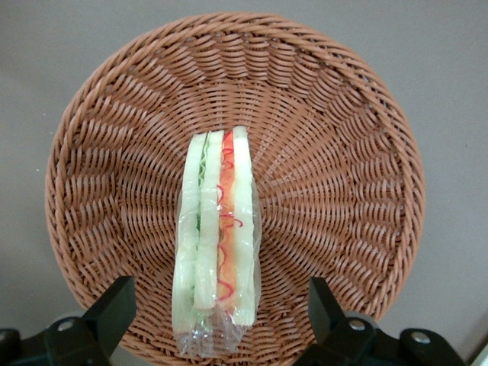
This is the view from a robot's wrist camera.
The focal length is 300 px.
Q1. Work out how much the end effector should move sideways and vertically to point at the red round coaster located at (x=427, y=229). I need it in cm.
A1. I can't tell, because I don't see any red round coaster.

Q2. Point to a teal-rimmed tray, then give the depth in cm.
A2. I don't see any teal-rimmed tray in this image.

